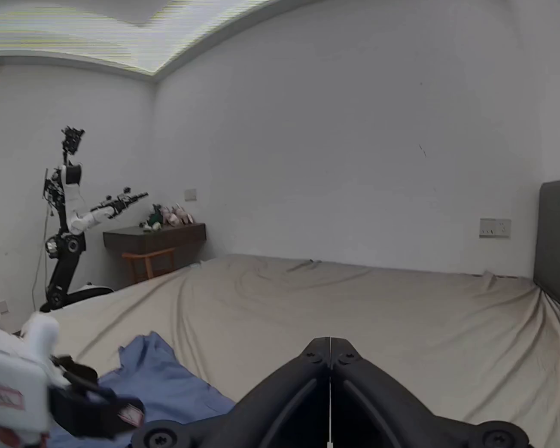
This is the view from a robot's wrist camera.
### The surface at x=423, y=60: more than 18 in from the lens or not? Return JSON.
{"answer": true}

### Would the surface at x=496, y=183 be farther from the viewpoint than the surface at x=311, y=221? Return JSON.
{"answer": false}

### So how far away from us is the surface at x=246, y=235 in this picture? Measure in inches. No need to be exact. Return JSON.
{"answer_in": 70}

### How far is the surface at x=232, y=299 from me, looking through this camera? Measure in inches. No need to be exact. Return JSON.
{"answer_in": 39}

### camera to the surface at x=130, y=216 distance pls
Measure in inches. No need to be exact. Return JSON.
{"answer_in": 90}

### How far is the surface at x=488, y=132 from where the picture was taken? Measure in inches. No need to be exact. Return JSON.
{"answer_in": 34}

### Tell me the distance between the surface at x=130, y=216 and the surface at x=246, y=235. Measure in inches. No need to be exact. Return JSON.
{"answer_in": 56}

